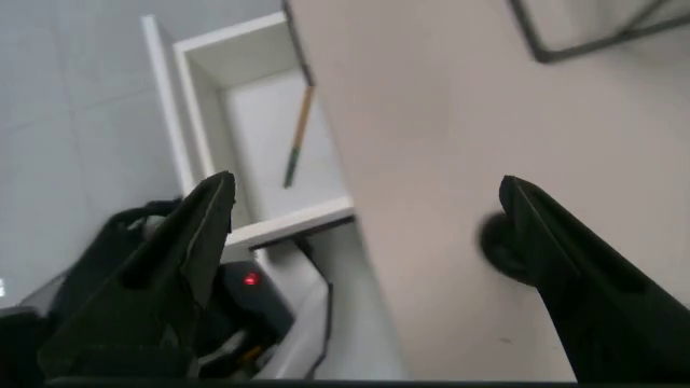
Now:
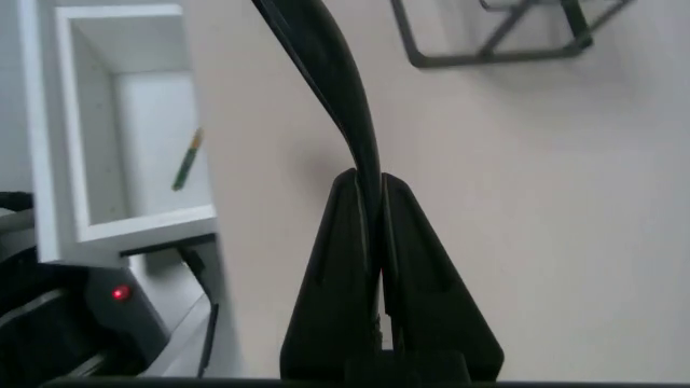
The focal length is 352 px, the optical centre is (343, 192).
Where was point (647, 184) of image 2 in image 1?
out of view
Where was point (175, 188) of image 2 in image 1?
[285, 186]
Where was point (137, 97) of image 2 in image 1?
[243, 108]
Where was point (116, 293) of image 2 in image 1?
[248, 280]
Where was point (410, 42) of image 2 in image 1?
[535, 41]
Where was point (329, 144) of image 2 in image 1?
[462, 163]
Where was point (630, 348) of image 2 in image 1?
out of view
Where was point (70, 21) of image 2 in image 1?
[185, 53]
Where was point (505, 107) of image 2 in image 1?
[652, 87]
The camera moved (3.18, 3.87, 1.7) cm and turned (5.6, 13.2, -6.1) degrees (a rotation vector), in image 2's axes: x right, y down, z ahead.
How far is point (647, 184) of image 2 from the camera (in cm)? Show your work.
Match in image 1: out of view, so can't triangulate
Estimated depth ≈ 29.3 cm
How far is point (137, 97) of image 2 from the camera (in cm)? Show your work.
Match in image 1: (243, 108)
Lens distortion: small
With the camera's turn undone = (243, 108) rotated by (-5.6, -13.2, 6.1) degrees = (160, 122)
Shift in y = 122 − 97 = 25 px
Pixels from centre = 122 − 192 = -70 px
Depth = (focal length × move down − pixels from centre × move ahead) / shift = (352 × 3.87 − (-70) × 1.7) / 25 = (1362.24 − (-119)) / 25 = 1481.24 / 25 = 59.2 cm
